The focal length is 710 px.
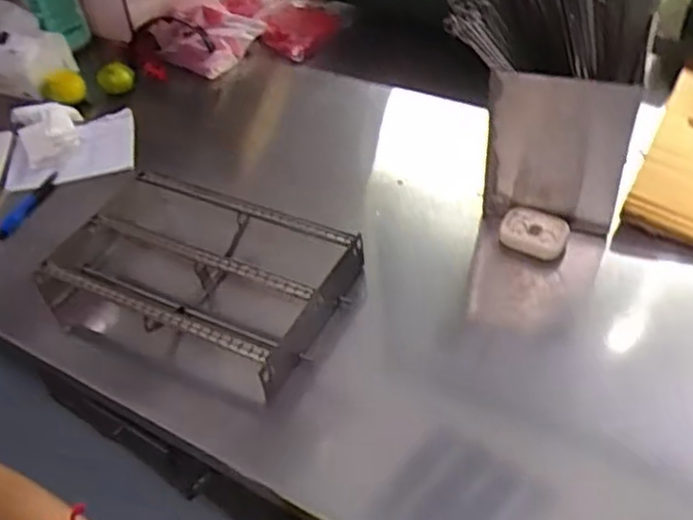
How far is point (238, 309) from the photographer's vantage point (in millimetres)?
826

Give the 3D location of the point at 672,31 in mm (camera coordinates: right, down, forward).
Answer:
(441, -309, 954)

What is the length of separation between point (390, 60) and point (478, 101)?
14.3 cm

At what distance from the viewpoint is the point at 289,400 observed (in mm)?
721

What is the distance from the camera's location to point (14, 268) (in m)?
1.093

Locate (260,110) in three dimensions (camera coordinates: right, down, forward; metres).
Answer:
(-0.143, -0.249, 1.172)

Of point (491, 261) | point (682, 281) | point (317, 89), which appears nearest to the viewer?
point (491, 261)

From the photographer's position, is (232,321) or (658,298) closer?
(232,321)

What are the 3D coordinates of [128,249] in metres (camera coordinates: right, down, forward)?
(-0.268, -0.013, 0.866)

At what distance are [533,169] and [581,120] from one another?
0.087 metres

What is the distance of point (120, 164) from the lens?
1.007 meters

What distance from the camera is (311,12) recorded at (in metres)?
1.206

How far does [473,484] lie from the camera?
45.52 inches

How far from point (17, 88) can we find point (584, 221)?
91.1cm

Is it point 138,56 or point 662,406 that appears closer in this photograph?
point 138,56

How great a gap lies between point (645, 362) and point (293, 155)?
2.986ft

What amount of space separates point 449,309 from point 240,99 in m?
0.499

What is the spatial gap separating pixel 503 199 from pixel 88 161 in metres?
0.594

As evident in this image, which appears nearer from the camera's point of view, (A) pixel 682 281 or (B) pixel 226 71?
(B) pixel 226 71

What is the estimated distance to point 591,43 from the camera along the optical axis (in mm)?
757

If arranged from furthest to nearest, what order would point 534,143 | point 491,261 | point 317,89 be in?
1. point 317,89
2. point 491,261
3. point 534,143

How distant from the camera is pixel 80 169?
3.326 feet

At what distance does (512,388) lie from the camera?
1.689 meters
